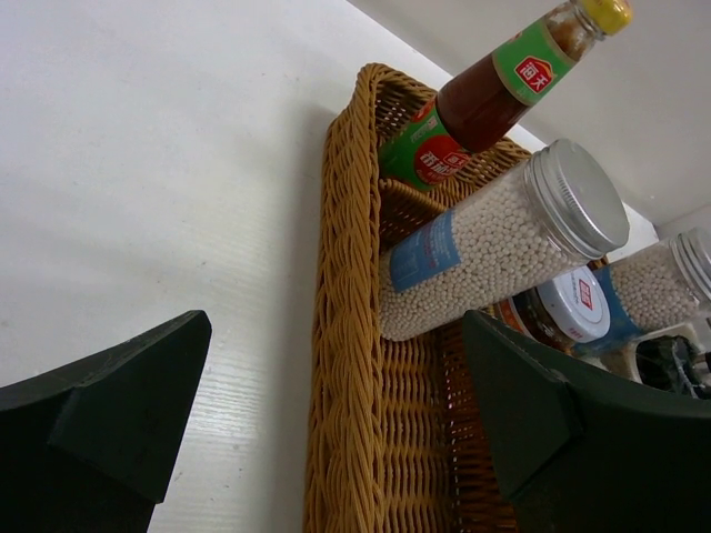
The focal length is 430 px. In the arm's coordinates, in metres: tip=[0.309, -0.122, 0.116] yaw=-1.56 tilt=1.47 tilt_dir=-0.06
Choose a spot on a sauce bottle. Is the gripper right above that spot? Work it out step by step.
Sauce bottle: pixel (487, 99)
Spot straight below the gripper: (222, 394)
Offset right in the image ≈ 0.093 m
Offset up in the image ≈ 0.165 m
Image right, in the arm's axes = (cos(yaw), sin(yaw)) = (cos(-1.56), sin(-1.56)) = (0.011, -1.000)
Image up, in the arm's axes = (-sin(yaw), cos(yaw)) = (1.000, 0.011)
Move = offset right × image right + offset up × image up = 0.093 × (0.011, -1.000) + 0.165 × (1.000, 0.011) = (0.166, -0.091) m
Goal = tip + move = (0.309, -0.122) + (0.166, -0.091) = (0.475, -0.213) m
Distance to move = √(0.166² + (-0.091)²) = 0.189 m
Lined up (within 0.02 m)? 0.189 ≥ 0.02, so no
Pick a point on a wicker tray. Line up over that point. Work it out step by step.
Wicker tray: pixel (398, 460)
Spot straight below the gripper: (222, 394)
Offset right in the image ≈ 0.109 m
Offset up in the image ≈ -0.023 m
Image right, in the arm's axes = (cos(yaw), sin(yaw)) = (cos(-1.56), sin(-1.56)) = (0.011, -1.000)
Image up, in the arm's axes = (-sin(yaw), cos(yaw)) = (1.000, 0.011)
Move = offset right × image right + offset up × image up = 0.109 × (0.011, -1.000) + (-0.023) × (1.000, 0.011) = (-0.022, -0.109) m
Goal = tip + move = (0.309, -0.122) + (-0.022, -0.109) = (0.287, -0.231) m
Distance to move = √((-0.022)² + (-0.109)²) = 0.111 m
Lined up to begin with (within 0.02 m)? 0.111 ≥ 0.02, so no
